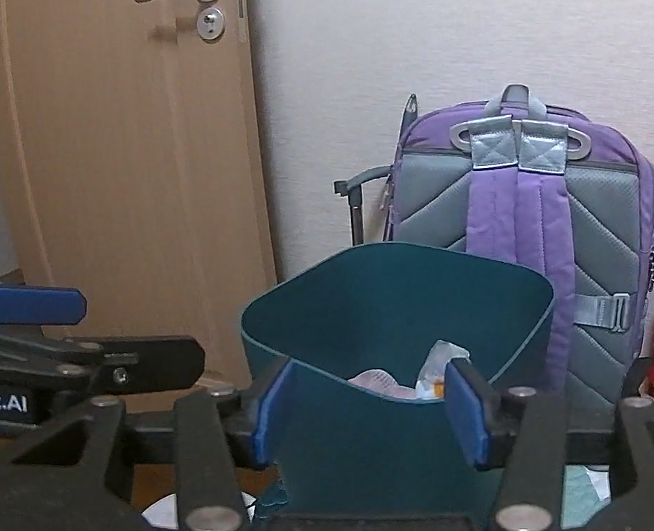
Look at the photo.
What depth would a depth sensor at the camera report for point 210,219?
[a] 93.5 cm [b] 366.8 cm [c] 47.2 cm [d] 185.2 cm
-> [a] 93.5 cm
Work out how far point 492,308 is from the camera's viewpoint.
[a] 49.5 cm [b] 79.9 cm [c] 129.1 cm [d] 208.4 cm
-> [a] 49.5 cm
Need depth of point 532,488 from the camera.
[a] 50.4 cm [b] 6.2 cm [c] 25.1 cm [d] 12.5 cm
-> [b] 6.2 cm
Tell me the distance from the viewpoint to point 63,34.
[a] 8.8 cm [b] 41.2 cm [c] 89.4 cm [d] 19.0 cm
-> [c] 89.4 cm
Point 98,112 is how far from the camera?
[a] 93.6 cm [b] 43.4 cm [c] 202.2 cm
-> [a] 93.6 cm
Is point 424,469 in front of point 164,333, as seen from the camera?
[a] Yes [b] No
-> [a] Yes
What is the Euclidean distance between point 63,34 and point 164,333?
[a] 67.0 cm [b] 31.1 cm [c] 144.7 cm [d] 312.2 cm
-> [a] 67.0 cm
How far is point 424,469 from point 210,219?
[a] 42.9 cm [b] 26.3 cm [c] 70.1 cm
-> [c] 70.1 cm
